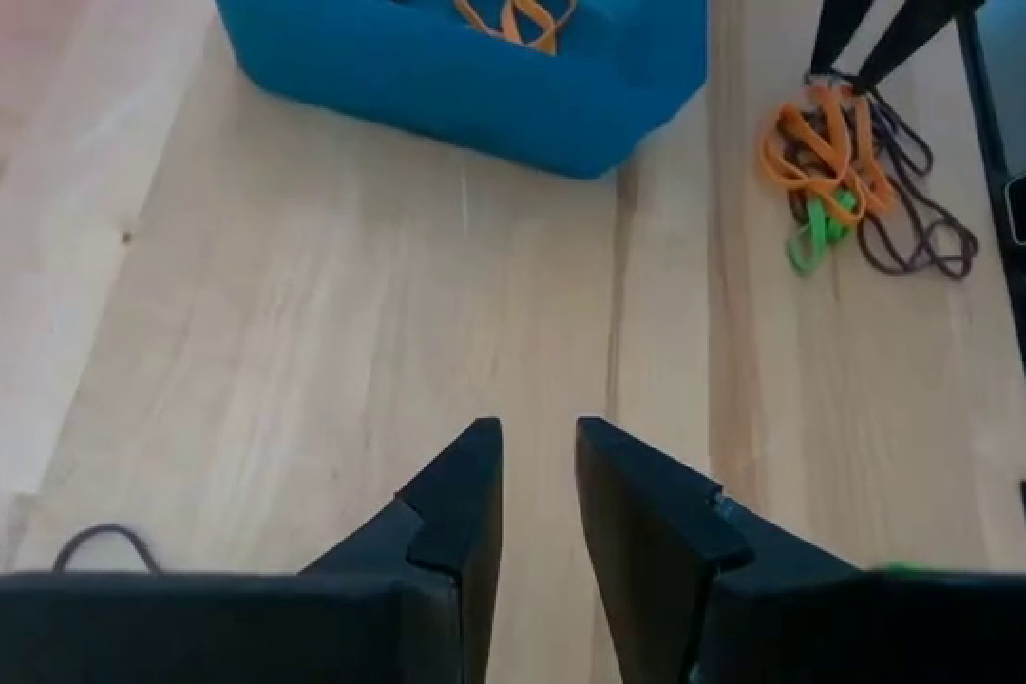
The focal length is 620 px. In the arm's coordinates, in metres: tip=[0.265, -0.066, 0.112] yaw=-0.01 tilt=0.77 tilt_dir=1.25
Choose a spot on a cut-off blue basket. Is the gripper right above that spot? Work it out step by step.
Cut-off blue basket: at (386, 59)
Going straight down, the gripper lands at: (417, 523)
Error right in the image ≈ -0.027 m
Error up in the image ≈ 0.158 m
Image right, in the arm's axes = (cos(yaw), sin(yaw)) = (cos(-0.01), sin(-0.01)) = (1.000, -0.010)
Image up, in the arm's axes = (-sin(yaw), cos(yaw)) = (0.010, 1.000)
Move = error right × image right + error up × image up = -0.027 × (1.000, -0.010) + 0.158 × (0.010, 1.000) = (-0.025, 0.158) m
Goal = tip + move = (0.265, -0.066) + (-0.025, 0.158) = (0.240, 0.092) m
Distance to move = √((-0.025)² + 0.158²) = 0.160 m
Lined up (within 0.02 m)? 0.160 ≥ 0.02, so no
